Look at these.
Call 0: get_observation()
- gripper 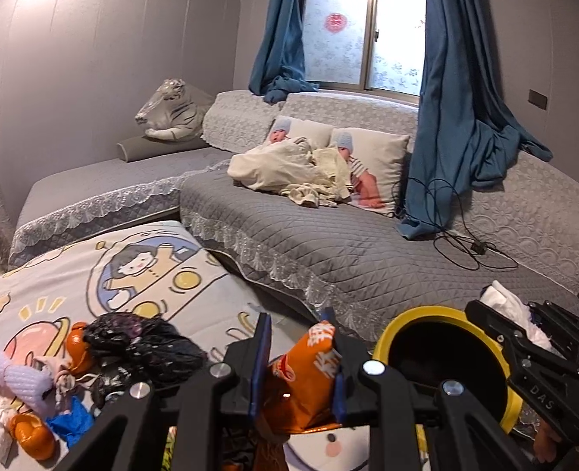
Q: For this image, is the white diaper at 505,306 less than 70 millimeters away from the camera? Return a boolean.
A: false
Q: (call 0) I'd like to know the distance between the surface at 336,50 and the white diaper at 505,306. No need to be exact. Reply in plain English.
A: The straight-line distance between the surface at 336,50 and the white diaper at 505,306 is 2110 millimeters.
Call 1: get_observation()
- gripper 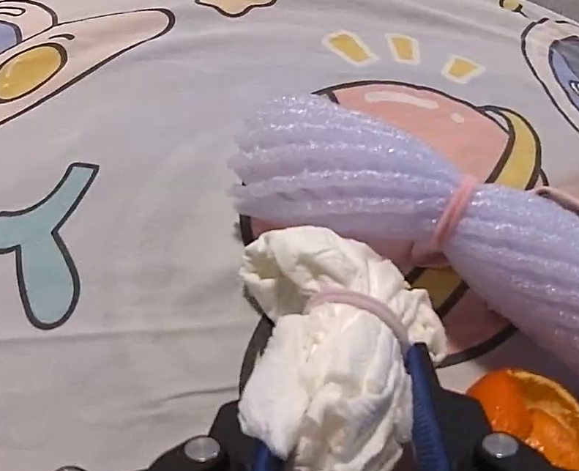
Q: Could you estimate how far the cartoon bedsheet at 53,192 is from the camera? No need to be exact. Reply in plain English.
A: The distance from the camera to the cartoon bedsheet at 53,192 is 162 millimeters.
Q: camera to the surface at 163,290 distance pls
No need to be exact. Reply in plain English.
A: The surface at 163,290 appears at a camera distance of 144 millimeters.
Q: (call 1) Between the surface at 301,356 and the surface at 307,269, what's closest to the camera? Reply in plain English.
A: Between the surface at 301,356 and the surface at 307,269, the one that comes first in depth is the surface at 301,356.
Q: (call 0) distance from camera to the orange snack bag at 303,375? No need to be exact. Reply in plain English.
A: The orange snack bag at 303,375 has a depth from the camera of 87 millimeters.
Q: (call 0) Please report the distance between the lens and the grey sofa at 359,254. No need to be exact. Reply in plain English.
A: The camera is separated from the grey sofa at 359,254 by 753 millimeters.
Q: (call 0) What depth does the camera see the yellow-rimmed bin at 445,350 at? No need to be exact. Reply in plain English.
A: Judging by eye, the yellow-rimmed bin at 445,350 is 394 millimeters from the camera.
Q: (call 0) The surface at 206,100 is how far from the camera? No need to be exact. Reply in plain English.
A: The surface at 206,100 appears at a camera distance of 1981 millimeters.
